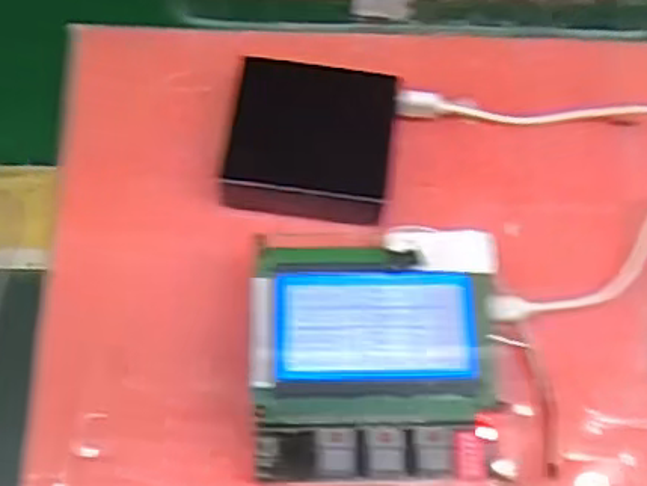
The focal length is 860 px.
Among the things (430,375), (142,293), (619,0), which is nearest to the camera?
(430,375)

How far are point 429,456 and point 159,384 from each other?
116 mm

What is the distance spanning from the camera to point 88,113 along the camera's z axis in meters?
0.40

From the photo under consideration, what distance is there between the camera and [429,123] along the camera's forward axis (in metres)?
0.39

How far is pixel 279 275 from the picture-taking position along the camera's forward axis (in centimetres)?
33.5

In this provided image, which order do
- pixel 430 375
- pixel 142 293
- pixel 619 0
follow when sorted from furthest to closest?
pixel 619 0
pixel 142 293
pixel 430 375

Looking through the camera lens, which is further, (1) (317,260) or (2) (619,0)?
(2) (619,0)

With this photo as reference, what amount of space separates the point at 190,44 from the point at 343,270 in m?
0.15

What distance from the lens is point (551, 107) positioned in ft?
1.33

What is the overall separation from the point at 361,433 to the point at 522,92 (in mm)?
186

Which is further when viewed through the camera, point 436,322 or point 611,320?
point 611,320

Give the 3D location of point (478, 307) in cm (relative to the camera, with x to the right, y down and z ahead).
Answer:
(6.0, 2.5, 33.3)

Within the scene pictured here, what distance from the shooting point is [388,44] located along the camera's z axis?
0.42 metres

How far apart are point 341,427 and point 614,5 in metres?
0.26

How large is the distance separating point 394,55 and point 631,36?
0.404ft

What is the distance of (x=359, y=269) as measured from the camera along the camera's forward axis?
0.33 metres

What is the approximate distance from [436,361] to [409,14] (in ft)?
0.61

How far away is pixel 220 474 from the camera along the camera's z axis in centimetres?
34.7

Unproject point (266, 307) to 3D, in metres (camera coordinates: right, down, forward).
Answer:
(-0.022, 0.025, 0.332)

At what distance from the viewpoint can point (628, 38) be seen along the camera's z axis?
16.96 inches

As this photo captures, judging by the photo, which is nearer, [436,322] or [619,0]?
[436,322]

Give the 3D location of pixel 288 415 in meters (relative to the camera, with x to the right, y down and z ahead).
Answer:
(-0.013, 0.065, 0.323)

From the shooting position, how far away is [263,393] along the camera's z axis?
32.3 centimetres
